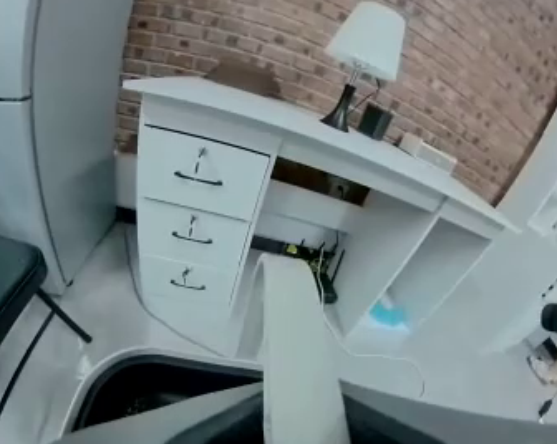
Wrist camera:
(1) Report the depth value at pixel (x=348, y=274).
Solution: 1.126m
(2) What's the distance between pixel (x=121, y=108) and pixel (x=327, y=300)?
Solution: 1.298m
(3) Estimate how far from the lens pixel (x=327, y=300) is.
Solution: 1.150m
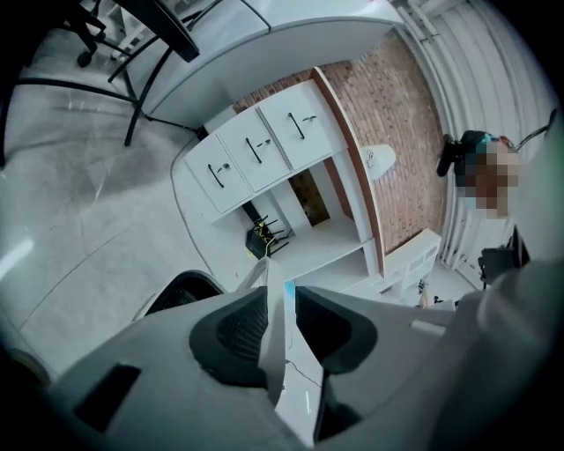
(4) Report the depth value at pixel (x=247, y=166).
Solution: 0.506m
(5) What's the distance between pixel (x=285, y=123) and pixel (x=234, y=279)?
Solution: 0.710m
(6) Estimate how far from the lens pixel (x=233, y=106) is.
Solution: 0.792m
